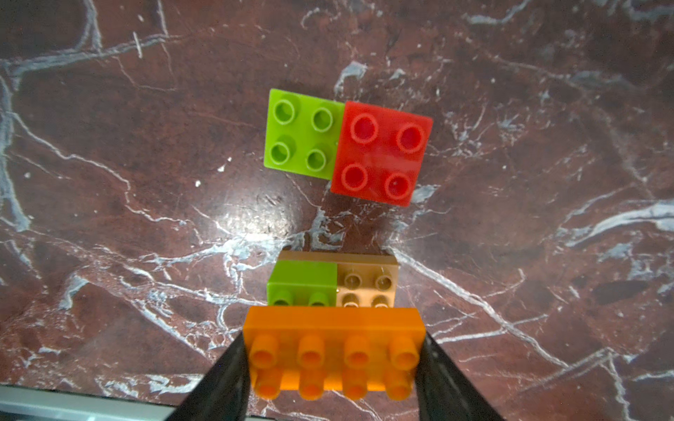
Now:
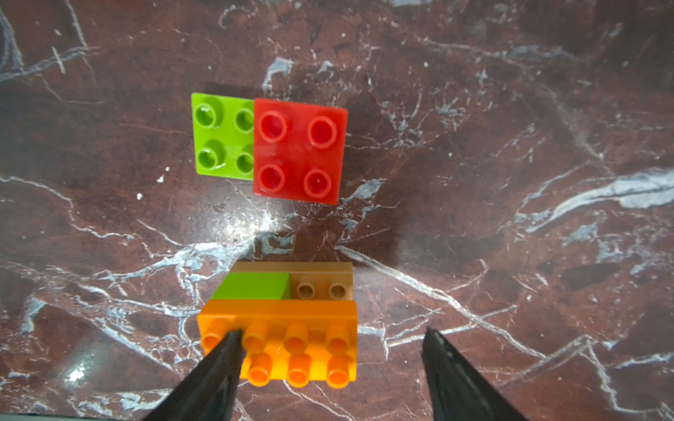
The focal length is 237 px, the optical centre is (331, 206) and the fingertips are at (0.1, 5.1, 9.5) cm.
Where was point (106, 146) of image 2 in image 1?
[172, 132]
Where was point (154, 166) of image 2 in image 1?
[217, 155]
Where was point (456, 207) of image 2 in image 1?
[503, 217]
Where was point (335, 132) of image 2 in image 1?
[423, 139]
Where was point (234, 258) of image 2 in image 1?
[283, 250]
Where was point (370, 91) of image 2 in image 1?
[436, 101]
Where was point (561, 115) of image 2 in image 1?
[613, 139]
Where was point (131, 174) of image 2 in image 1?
[193, 161]
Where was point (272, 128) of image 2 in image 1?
[362, 130]
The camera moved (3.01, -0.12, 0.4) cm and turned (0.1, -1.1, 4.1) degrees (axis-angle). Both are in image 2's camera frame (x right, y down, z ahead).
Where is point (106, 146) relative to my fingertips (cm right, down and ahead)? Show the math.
Same point in image 1: (172, 132)
Lens distortion: small
With the camera's turn undone = (172, 132) rotated by (-0.1, 1.1, -4.1) degrees = (174, 145)
Disparity in x = 174 - 106 = 68 px
Pixels from centre = 174 - 331 = -157 px
Depth = (focal length * move right - pixels from centre * move ahead) / disparity = (237 * 3.01 - (-157) * 0.4) / 68 = (713.37 - (-62.8)) / 68 = 776.17 / 68 = 11.4 cm
Right of the camera ≈ -10.9 cm
Down from the camera ≈ -2.7 cm
Offset = (right, down, depth) - fingertips = (-10.9, -2.7, 11.4) - (0.1, 5.1, 9.5) = (-11.0, -7.8, 1.9) cm
Between the fingers? no
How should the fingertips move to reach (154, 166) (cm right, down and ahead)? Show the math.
Same point in image 1: (217, 155)
Lens distortion: small
With the camera's turn undone = (217, 155) rotated by (-0.1, 1.1, -4.1) degrees = (219, 164)
Disparity in x = 219 - 154 = 65 px
Pixels from centre = 219 - 331 = -112 px
Depth = (focal length * move right - pixels from centre * move ahead) / disparity = (237 * 3.01 - (-112) * 0.4) / 65 = (713.37 - (-44.8)) / 65 = 758.17 / 65 = 11.7 cm
Right of the camera ≈ -8.7 cm
Down from the camera ≈ -1.8 cm
Offset = (right, down, depth) - fingertips = (-8.7, -1.8, 11.7) - (0.1, 5.1, 9.5) = (-8.8, -6.9, 2.2) cm
Between the fingers? no
